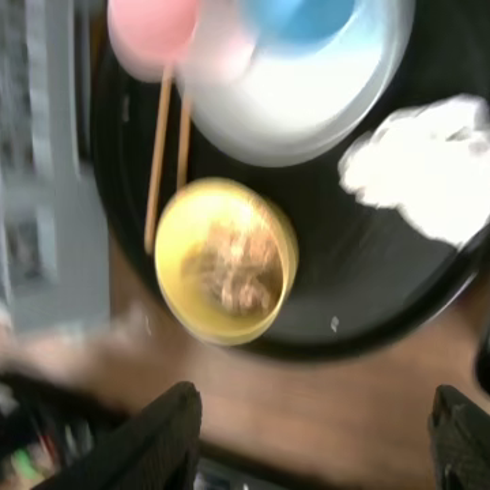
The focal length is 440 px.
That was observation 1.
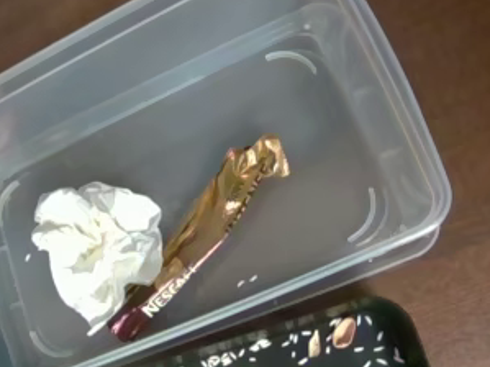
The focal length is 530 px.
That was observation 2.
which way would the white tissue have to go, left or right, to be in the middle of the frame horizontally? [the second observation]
Right.
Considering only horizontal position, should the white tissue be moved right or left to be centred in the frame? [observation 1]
Left.
